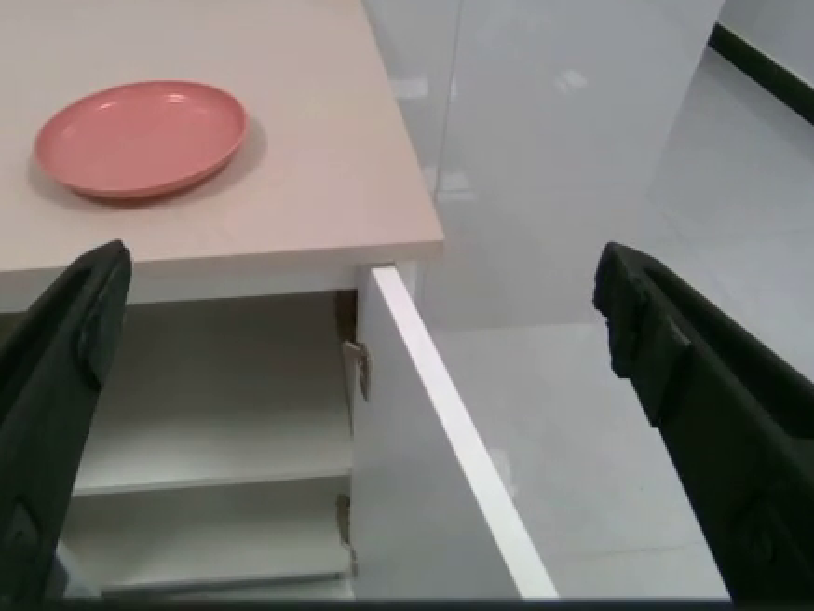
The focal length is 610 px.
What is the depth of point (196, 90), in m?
0.529
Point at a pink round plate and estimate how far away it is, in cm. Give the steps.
Position in the image: (148, 135)
Opposite edges: (36, 157), (247, 122)
Apparent span = √((247 − 36)² + (157 − 122)²) = 214 px
Actual span ≈ 16.4 cm
Distance from the camera = focal length × actual span / apparent span = 610 × 16.4 / 214 = 46.7 cm
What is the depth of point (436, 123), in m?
1.008
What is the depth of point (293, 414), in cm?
71.9
